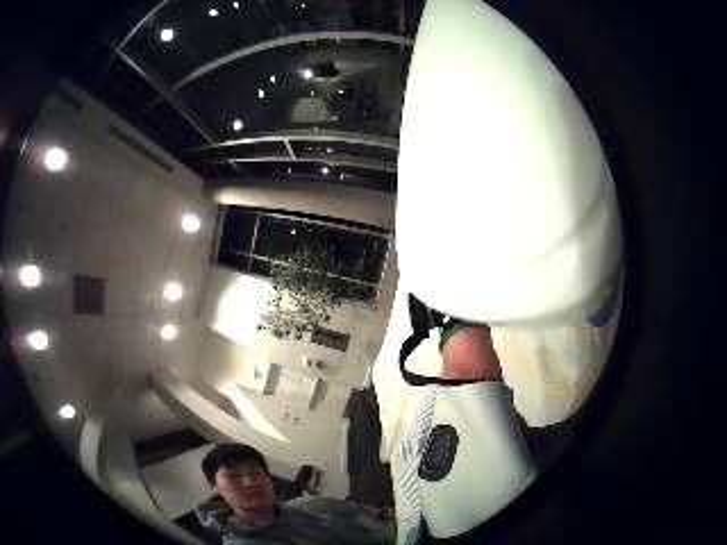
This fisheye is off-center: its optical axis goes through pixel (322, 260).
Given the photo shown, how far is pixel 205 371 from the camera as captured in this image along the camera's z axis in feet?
10.464

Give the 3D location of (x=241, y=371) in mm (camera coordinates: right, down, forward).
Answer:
(-1722, 2383, 3143)

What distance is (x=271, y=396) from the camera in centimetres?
304.2

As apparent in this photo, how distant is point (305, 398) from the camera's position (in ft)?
9.913

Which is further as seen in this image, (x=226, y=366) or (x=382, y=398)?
(x=226, y=366)

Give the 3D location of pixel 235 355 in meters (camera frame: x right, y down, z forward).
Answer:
(-1.864, 2.039, 3.212)

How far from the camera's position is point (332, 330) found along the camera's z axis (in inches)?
119.97

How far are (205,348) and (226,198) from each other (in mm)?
3321

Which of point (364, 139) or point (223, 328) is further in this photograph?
point (223, 328)

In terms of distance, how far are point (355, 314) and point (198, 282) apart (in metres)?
3.270

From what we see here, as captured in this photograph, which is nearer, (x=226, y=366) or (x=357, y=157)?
(x=357, y=157)

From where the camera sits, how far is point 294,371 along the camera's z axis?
2.984 meters

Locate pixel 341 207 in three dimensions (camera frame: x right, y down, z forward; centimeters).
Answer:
(28.1, -76.7, 249.6)

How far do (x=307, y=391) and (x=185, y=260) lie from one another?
11.749 feet

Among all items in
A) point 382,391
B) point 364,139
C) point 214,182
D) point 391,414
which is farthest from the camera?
point 214,182

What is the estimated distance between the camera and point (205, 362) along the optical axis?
3227 millimetres

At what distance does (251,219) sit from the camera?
146.53 inches

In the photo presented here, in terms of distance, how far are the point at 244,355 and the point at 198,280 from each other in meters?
1.858

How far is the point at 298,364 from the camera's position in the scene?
9.841 feet

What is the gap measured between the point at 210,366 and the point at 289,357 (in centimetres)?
207.3

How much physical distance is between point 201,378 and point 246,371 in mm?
1418

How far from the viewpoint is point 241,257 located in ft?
11.930

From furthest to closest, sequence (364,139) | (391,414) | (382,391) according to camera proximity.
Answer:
(364,139)
(382,391)
(391,414)
